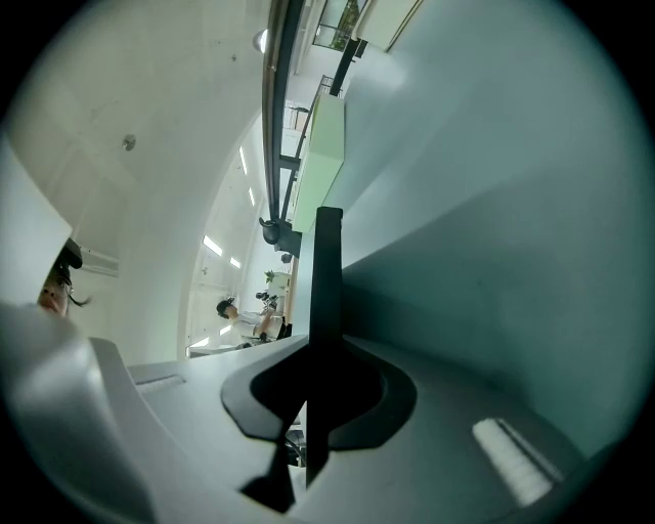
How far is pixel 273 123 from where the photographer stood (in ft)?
1.506

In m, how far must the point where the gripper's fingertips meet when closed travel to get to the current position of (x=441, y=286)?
0.087

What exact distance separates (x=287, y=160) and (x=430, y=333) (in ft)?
2.694

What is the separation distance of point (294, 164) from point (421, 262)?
0.804 m

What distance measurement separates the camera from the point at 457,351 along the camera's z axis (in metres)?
0.039

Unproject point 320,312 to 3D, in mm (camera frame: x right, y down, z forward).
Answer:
(-3, 31, 85)

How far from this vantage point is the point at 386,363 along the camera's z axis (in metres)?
0.064

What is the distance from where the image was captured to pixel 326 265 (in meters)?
0.094

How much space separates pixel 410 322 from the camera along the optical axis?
0.063m

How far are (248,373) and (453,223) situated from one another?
0.349 feet

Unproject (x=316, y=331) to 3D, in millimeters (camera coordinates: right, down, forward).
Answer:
(-5, 41, 81)

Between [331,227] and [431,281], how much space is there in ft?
0.219

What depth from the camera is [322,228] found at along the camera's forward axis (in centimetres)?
10.0

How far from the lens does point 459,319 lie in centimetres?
4.2

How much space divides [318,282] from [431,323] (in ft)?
0.201

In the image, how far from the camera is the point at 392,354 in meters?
0.071

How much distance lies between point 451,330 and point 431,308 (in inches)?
0.48

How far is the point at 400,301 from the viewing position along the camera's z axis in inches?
2.83

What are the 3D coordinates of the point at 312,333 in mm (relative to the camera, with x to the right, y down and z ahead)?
(-8, 42, 81)
